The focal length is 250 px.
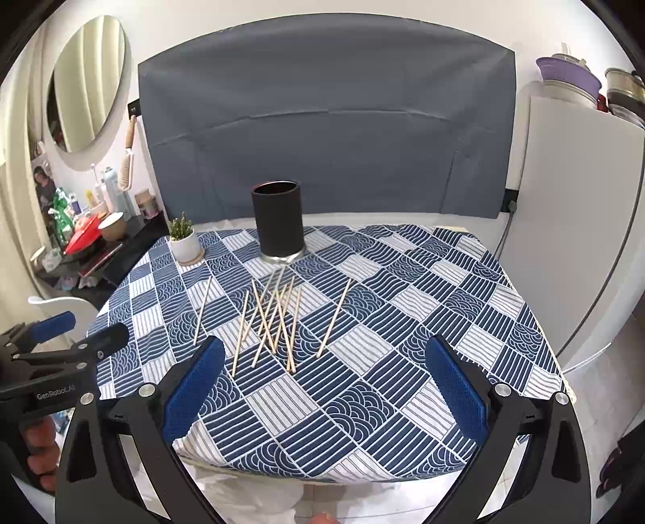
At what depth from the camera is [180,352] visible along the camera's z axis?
35.9 centimetres

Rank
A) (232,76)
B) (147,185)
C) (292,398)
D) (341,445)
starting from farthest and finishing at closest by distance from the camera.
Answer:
(147,185) → (232,76) → (292,398) → (341,445)

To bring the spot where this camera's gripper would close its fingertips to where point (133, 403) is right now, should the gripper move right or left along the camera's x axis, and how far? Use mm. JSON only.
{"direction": "left", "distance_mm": 62}

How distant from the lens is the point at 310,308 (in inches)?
17.39

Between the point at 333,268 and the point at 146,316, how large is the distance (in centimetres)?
42.4

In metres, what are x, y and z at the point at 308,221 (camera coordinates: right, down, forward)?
(-0.040, -0.145, 0.753)

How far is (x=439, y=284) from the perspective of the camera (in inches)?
18.64

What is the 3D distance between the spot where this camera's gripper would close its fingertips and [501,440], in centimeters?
10.0

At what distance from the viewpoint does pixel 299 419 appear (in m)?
0.278

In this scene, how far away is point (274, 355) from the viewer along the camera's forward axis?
0.363 m

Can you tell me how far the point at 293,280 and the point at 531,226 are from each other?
0.776 metres

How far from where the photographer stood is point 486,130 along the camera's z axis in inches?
21.25

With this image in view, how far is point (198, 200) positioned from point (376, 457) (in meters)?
0.807

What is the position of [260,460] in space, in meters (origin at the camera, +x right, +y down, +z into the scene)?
(-0.074, 0.234, 0.228)

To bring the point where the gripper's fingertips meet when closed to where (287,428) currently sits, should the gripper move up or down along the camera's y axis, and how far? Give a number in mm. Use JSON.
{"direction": "down", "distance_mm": 168}

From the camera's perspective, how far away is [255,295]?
0.473m

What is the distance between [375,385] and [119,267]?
0.705 metres

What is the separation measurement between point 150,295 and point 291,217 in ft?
1.241

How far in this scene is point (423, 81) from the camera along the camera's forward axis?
0.483 metres

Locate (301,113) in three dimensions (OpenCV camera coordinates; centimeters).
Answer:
(-5.3, -40.8, 56.0)

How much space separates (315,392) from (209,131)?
699mm

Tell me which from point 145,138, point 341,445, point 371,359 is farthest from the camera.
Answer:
point 145,138

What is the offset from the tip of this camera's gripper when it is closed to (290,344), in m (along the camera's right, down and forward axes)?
(-0.050, 0.082, 0.246)

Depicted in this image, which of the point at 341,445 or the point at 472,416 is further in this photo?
the point at 341,445

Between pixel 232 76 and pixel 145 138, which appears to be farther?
pixel 145 138

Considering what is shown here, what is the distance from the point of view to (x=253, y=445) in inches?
9.60

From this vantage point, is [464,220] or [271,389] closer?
[271,389]
